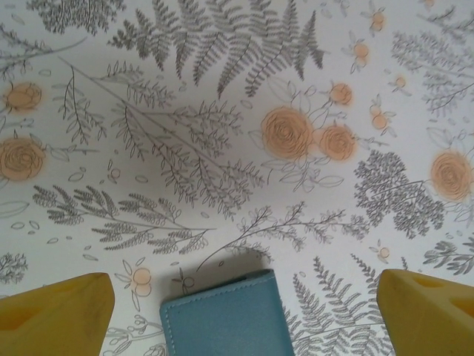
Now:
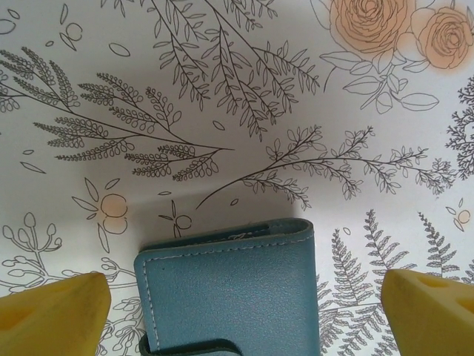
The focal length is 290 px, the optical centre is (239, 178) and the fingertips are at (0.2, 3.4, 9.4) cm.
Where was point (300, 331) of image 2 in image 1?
[277, 348]
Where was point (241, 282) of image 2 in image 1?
[231, 315]
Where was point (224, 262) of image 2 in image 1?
[218, 302]
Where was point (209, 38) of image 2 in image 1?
[193, 165]
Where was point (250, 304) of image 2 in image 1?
[239, 331]
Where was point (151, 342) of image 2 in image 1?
out of view
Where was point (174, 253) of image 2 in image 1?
[185, 300]
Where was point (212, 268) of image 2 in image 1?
[210, 308]
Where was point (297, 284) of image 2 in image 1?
[269, 312]
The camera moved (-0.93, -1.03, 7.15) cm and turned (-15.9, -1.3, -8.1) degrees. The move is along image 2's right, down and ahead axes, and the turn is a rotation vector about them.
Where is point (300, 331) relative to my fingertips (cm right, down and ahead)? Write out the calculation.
Same point in image 1: (277, 348)
Lens distortion: small
With the camera's turn undone = (277, 348) rotated by (15.9, 1.3, 8.1) degrees = (263, 257)
Disparity in y = 257 - 331 = -74 px
Pixels from centre = 257 - 178 = 79 px
Depth = (focal length * move down - pixels from centre * move ahead) / disparity = (290 * (-1.03) - 79 * 7.15) / (-74) = (-298.7 - 564.85) / (-74) = -863.55 / (-74) = 11.7 cm
Right of the camera = (x - centre x) * depth / focal length = (300 - 239) * 11.7 / 290 = 2.5 cm
Down from the camera = (y - centre y) * depth / focal length = (331 - 178) * 11.7 / 290 = 6.2 cm
Offset = (right, down, depth) - fingertips = (2.5, 6.2, 11.7) - (0.2, 3.4, 9.4) = (2.3, 2.8, 2.3) cm
If I closed now, would that point be between the fingertips? no
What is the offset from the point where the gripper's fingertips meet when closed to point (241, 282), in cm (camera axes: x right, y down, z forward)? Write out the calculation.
Same point in image 1: (231, 315)
Lens distortion: small
With the camera's turn undone = (231, 315) rotated by (15.9, 1.3, 8.1) degrees = (226, 224)
Disparity in y = 224 - 282 = -58 px
Pixels from centre = 224 - 178 = 46 px
Depth = (focal length * move down - pixels from centre * move ahead) / disparity = (290 * (-1.03) - 46 * 7.15) / (-58) = (-298.7 - 328.9) / (-58) = -627.6 / (-58) = 10.8 cm
Right of the camera = (x - centre x) * depth / focal length = (241 - 239) * 10.8 / 290 = 0.1 cm
Down from the camera = (y - centre y) * depth / focal length = (282 - 178) * 10.8 / 290 = 3.9 cm
Offset = (right, down, depth) - fingertips = (0.1, 3.9, 10.8) - (0.2, 3.4, 9.4) = (-0.1, 0.5, 1.4) cm
If I closed now, would that point be between the fingertips? maybe
